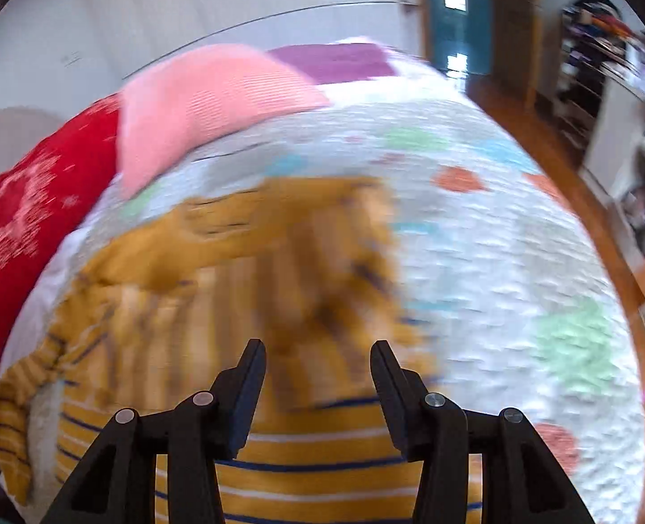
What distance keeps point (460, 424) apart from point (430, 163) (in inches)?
11.86

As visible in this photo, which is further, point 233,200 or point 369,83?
point 369,83

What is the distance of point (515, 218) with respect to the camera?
22.4cm

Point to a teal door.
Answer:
(454,19)

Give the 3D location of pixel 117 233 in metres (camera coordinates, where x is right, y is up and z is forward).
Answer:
(-0.317, 0.048, 0.339)

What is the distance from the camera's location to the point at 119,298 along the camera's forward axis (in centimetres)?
24.2

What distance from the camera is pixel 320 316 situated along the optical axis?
195mm

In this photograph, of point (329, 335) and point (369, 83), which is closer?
point (329, 335)

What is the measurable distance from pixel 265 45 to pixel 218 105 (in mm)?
1559

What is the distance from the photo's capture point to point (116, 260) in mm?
272

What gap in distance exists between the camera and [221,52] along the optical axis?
402 millimetres

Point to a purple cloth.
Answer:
(335,61)

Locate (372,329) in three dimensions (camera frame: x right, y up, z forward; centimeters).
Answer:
(3.5, -4.6, 18.4)

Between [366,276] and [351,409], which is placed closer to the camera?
[351,409]

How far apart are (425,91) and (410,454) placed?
59.0cm

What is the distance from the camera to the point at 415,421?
0.068 meters

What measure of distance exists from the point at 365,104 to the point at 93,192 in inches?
23.20

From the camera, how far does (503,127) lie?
52.63 inches

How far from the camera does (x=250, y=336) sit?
192 mm
